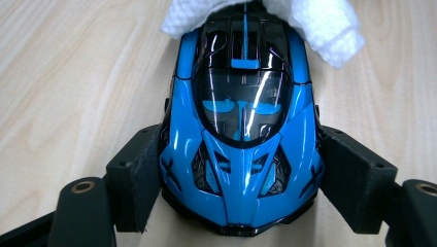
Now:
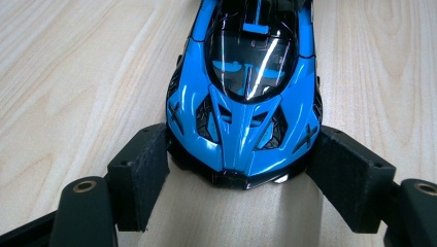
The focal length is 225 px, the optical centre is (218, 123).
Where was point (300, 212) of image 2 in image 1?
[296, 238]
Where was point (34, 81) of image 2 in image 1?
[14, 111]
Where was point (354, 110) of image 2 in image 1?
[347, 125]
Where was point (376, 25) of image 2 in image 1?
[367, 30]
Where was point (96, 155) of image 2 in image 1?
hidden
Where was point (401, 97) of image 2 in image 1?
[394, 108]
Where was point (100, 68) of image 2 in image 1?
[83, 92]
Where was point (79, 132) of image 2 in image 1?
[66, 165]
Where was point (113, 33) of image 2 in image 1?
[95, 52]
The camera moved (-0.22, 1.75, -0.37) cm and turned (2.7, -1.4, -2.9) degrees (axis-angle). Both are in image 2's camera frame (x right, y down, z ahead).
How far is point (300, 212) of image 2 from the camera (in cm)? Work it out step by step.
Same point in image 1: (296, 238)
Lens distortion: small
Without the rotation = (296, 238) rotated by (-2.7, 1.4, 2.9) degrees = (298, 257)
Shift in y = 257 − 212 = 45 px
Pixels from centre = 257 − 123 = 134 px
Depth = (focal length × move down − pixels from centre × move ahead) ÷ shift = (225 × 1.75 − 134 × (-0.37)) ÷ 45 = (393.75 − (-49.58)) ÷ 45 = 443.33 ÷ 45 = 9.9 cm
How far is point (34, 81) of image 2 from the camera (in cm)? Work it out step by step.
Same point in image 1: (14, 111)
Lens distortion: small
Without the rotation = (14, 111) rotated by (-2.7, 1.4, 2.9) degrees = (25, 112)
Shift in y = 112 − 81 = 31 px
Pixels from centre = 112 − 123 = -11 px
Depth = (focal length × move down − pixels from centre × move ahead) ÷ shift = (225 × 1.75 − (-11) × (-0.37)) ÷ 31 = (393.75 − 4.07) ÷ 31 = 389.68 ÷ 31 = 12.6 cm
